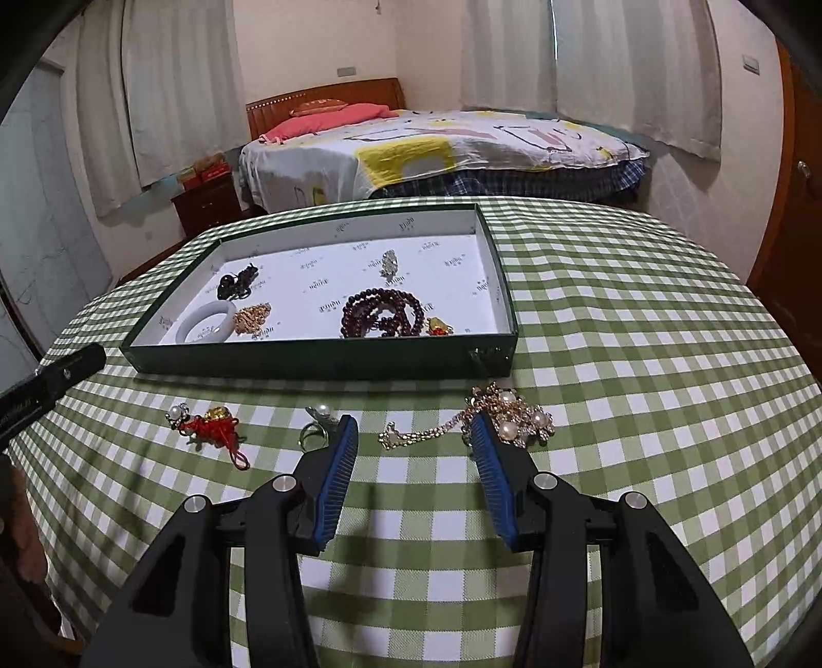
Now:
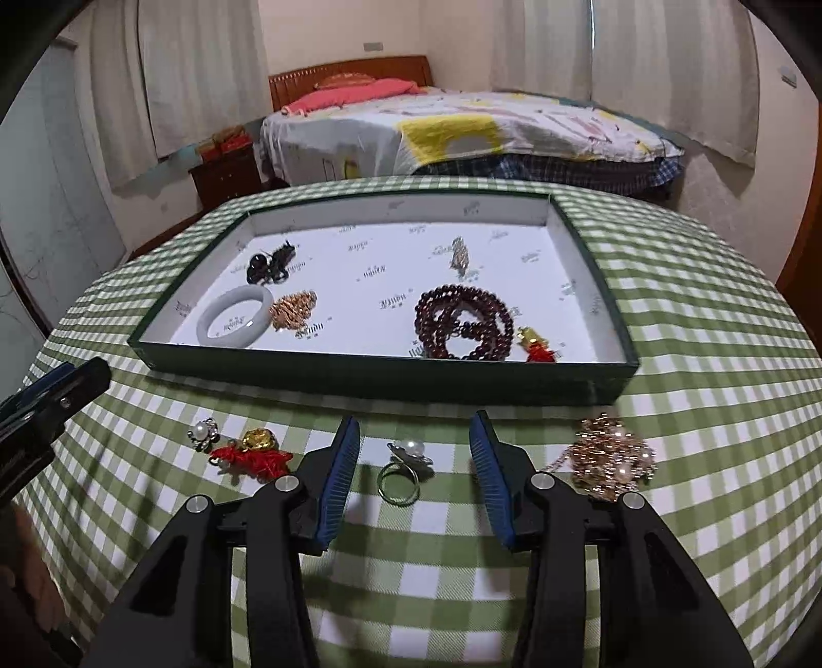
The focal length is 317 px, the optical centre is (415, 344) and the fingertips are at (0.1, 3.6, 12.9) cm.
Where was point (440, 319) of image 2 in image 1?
[359, 316]
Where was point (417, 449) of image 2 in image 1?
[327, 410]
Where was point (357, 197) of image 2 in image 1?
[309, 222]
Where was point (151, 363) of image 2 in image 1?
[139, 366]
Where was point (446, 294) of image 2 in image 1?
[370, 296]
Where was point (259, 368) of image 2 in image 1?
[219, 360]
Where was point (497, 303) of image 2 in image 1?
[412, 301]
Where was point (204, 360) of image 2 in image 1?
[181, 360]
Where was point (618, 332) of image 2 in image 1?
[507, 313]
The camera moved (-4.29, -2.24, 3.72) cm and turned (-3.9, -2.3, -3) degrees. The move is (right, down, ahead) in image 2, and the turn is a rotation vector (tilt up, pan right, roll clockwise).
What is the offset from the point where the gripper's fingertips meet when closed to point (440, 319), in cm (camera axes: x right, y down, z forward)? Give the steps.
In image 1: (359, 316)
Lens distortion: small
With the camera's turn undone = (359, 316) rotated by (3.9, 2.3, 3) degrees = (374, 292)
Shift in x = 374 − 440 = -66 px
Pixels from centre = 374 − 415 = -41 px
Depth = (focal length × move right − pixels from centre × move ahead) / shift = (317 × (-4.29) − (-41) × 3.72) / (-66) = (-1359.93 − (-152.52)) / (-66) = -1207.41 / (-66) = 18.3 cm
Right of the camera = (x − centre x) × depth / focal length = (440 − 415) × 18.3 / 317 = 1.4 cm
Down from the camera = (y − centre y) × depth / focal length = (319 − 344) × 18.3 / 317 = -1.4 cm
From the fingertips = (right, down, depth) − fingertips = (1.4, -1.4, 18.3) − (0.1, 3.6, 12.9) = (1.3, -5.0, 5.4) cm
Would closing now pinch that exact spot? no
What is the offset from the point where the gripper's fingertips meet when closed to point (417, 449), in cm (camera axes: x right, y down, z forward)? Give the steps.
In image 1: (327, 410)
Lens distortion: small
With the camera's turn undone = (327, 410) rotated by (3.9, 2.3, 3) degrees = (339, 383)
Shift in x = 339 − 417 = -78 px
Pixels from centre = 339 − 415 = -76 px
Depth = (focal length × move right − pixels from centre × move ahead) / shift = (317 × (-4.29) − (-76) × 3.72) / (-78) = (-1359.93 − (-282.72)) / (-78) = -1077.21 / (-78) = 13.8 cm
Right of the camera = (x − centre x) × depth / focal length = (417 − 415) × 13.8 / 317 = 0.1 cm
Down from the camera = (y − centre y) × depth / focal length = (449 − 344) × 13.8 / 317 = 4.6 cm
From the fingertips = (right, down, depth) − fingertips = (0.1, 4.6, 13.8) − (0.1, 3.6, 12.9) = (0.0, 1.0, 0.9) cm
Would closing now pinch that exact spot? maybe
